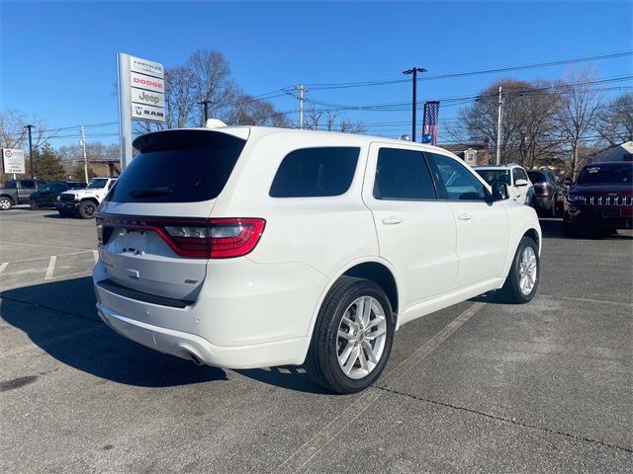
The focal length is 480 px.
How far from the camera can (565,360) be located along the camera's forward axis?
385 cm

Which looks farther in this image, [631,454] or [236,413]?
[236,413]

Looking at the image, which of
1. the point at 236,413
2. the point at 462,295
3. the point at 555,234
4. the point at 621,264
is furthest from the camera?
the point at 555,234

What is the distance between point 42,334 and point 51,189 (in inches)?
1074

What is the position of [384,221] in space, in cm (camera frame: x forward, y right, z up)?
(342, 48, 11)

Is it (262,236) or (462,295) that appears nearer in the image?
(262,236)

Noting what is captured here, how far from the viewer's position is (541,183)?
53.4ft

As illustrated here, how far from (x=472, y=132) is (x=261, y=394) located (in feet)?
175

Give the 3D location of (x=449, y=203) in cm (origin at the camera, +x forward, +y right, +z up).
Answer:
(425, 117, 29)

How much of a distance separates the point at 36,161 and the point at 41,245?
58.5 m

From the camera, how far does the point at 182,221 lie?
2744mm

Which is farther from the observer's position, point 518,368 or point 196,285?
point 518,368

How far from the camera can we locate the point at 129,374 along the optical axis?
371 centimetres

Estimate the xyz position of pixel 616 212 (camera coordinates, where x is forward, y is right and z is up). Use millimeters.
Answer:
(10125, 6312, 510)

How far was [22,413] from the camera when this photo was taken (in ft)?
10.4

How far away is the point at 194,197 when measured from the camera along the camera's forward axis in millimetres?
2836

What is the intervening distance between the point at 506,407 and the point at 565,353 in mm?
1268

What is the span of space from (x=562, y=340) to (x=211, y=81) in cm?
4950

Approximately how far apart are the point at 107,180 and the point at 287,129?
2176 cm

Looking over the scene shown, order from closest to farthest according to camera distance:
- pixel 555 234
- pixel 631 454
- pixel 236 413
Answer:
pixel 631 454, pixel 236 413, pixel 555 234

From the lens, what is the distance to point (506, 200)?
5246 millimetres

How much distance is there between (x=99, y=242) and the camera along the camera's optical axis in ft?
12.0

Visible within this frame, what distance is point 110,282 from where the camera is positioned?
3.42 meters
